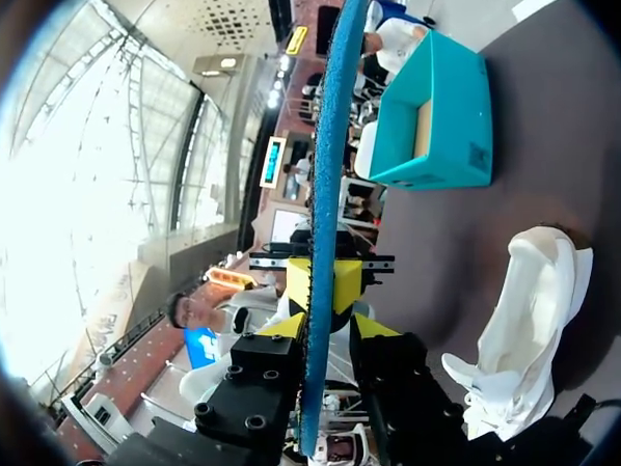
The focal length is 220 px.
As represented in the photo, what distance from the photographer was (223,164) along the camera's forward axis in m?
6.465

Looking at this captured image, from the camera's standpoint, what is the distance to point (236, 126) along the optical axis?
19.764ft

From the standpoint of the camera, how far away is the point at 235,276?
4.954 metres

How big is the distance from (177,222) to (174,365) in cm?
403.1

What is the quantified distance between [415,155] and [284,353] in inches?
26.75

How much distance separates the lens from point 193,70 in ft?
14.055

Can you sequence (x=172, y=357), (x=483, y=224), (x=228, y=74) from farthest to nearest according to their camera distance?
1. (x=228, y=74)
2. (x=172, y=357)
3. (x=483, y=224)

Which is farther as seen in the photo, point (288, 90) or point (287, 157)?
point (287, 157)

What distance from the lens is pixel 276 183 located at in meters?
7.222

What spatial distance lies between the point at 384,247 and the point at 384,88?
3.473m

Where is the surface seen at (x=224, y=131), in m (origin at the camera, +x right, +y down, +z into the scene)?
(-2.717, -3.137, 5.920)

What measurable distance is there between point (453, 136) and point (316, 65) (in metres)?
6.749

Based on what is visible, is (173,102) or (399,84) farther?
(173,102)

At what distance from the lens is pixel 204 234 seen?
6315 mm

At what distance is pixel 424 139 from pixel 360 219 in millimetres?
2199

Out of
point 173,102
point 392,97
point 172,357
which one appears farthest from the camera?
point 173,102

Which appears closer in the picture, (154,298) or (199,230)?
(154,298)

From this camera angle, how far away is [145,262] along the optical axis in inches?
166.60

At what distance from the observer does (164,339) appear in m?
2.723

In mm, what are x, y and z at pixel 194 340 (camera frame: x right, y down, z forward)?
(-866, 779, 1301)

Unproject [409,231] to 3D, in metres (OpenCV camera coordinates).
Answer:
(0.287, -0.003, 0.591)

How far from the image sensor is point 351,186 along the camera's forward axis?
8.896ft

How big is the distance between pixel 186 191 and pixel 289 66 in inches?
187.56
